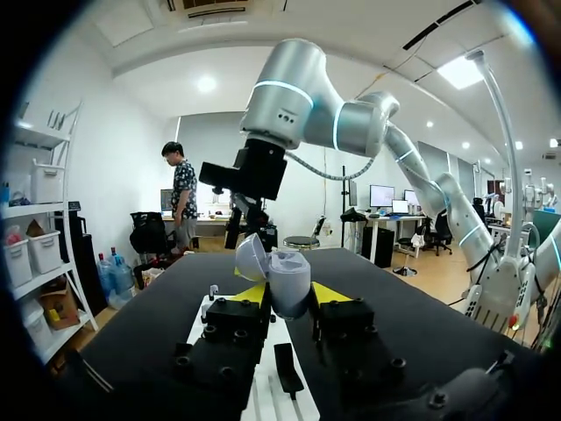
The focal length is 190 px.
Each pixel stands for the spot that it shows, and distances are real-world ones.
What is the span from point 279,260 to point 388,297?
13.79 inches

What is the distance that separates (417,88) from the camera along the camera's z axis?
1487mm

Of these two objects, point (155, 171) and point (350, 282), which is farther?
point (155, 171)

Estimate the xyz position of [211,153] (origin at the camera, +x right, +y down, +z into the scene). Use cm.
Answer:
(-124.8, -97.0, 268.1)

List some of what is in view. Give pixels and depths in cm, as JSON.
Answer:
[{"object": "lid", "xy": [251, 256], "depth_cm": 11.3}]

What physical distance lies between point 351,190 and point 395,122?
1761mm

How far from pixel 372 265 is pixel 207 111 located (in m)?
3.19

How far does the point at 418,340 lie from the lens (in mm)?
183

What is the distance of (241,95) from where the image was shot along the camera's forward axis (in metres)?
2.16

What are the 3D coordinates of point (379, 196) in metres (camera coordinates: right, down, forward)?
(1.424, -0.274, 2.679)

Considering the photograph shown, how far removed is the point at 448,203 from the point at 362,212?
2152mm

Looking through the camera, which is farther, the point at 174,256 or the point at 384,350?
the point at 174,256

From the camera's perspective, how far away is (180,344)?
151 millimetres

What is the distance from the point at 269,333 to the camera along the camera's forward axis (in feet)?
0.80

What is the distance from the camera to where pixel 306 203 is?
9.721ft

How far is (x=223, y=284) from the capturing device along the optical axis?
425 mm

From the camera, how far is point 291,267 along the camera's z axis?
0.360 feet
